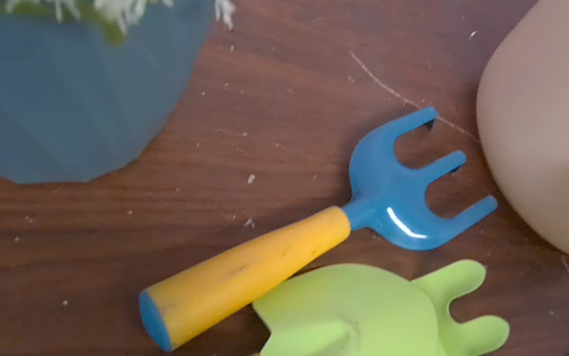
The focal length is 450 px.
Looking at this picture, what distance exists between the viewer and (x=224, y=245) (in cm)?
22.1

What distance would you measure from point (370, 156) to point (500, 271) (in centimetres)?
11.1

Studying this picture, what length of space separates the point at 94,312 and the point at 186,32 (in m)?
0.12

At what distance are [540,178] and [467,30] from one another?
14.4 cm

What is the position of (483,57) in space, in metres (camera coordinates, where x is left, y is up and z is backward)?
(-0.157, 0.087, -0.356)

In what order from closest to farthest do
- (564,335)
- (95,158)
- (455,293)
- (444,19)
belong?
1. (95,158)
2. (455,293)
3. (564,335)
4. (444,19)

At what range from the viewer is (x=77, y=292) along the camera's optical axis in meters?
0.19

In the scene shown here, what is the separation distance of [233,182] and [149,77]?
99mm

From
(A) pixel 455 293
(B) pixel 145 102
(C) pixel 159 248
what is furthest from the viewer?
(A) pixel 455 293

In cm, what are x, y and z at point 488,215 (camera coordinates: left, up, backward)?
(-13.3, -2.4, -29.1)

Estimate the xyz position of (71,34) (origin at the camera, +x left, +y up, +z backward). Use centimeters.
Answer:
(4.8, 3.0, -10.7)

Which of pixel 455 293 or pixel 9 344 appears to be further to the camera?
pixel 455 293

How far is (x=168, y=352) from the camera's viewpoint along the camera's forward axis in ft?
0.64

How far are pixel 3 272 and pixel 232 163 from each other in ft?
0.36

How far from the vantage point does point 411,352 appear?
212 millimetres

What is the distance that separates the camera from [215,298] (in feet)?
0.62

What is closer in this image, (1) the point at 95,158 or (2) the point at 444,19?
(1) the point at 95,158

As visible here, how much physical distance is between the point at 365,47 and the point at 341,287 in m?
0.16

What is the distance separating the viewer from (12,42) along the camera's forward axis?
10.7cm

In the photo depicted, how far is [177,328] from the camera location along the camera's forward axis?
0.18m

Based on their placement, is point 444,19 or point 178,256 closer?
point 178,256

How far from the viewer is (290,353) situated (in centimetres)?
19.3

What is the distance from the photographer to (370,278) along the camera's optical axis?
0.754 ft
